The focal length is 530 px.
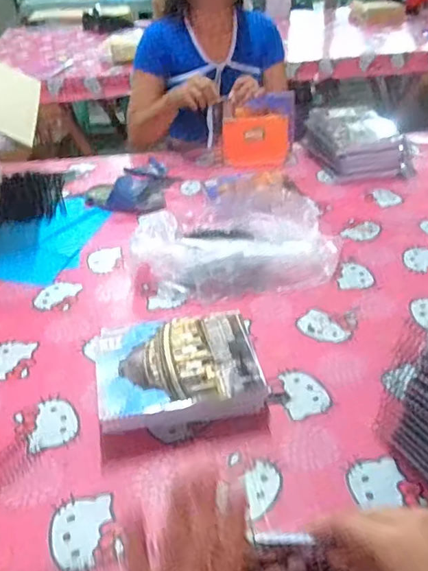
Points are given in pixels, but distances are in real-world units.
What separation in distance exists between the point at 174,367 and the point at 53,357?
0.207m

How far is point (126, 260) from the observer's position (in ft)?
3.155

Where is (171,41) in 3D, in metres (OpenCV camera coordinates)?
(-0.114, -0.647, 1.381)

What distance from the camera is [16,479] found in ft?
1.961

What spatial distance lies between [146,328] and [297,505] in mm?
302

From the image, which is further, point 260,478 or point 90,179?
point 90,179

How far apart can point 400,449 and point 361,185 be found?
75.6cm

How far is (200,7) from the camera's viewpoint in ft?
4.414

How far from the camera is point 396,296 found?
0.866 m

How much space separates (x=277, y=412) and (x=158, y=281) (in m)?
0.325

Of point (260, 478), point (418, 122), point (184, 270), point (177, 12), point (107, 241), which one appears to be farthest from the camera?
point (418, 122)

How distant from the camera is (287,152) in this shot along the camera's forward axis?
1331 millimetres

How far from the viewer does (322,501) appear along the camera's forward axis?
0.567 m

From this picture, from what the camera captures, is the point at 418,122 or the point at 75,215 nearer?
the point at 75,215

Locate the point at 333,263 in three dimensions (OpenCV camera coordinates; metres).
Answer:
(0.206, -0.039, 0.913)

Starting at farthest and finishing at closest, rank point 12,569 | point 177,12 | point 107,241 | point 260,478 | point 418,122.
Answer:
point 418,122, point 177,12, point 107,241, point 260,478, point 12,569

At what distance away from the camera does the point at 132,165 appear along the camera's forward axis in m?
1.360

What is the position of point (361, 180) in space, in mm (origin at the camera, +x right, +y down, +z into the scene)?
(347, -246, 1235)

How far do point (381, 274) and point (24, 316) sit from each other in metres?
0.604

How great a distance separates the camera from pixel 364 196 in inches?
46.20

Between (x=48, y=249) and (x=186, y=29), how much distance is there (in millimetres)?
739

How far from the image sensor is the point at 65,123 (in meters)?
2.598
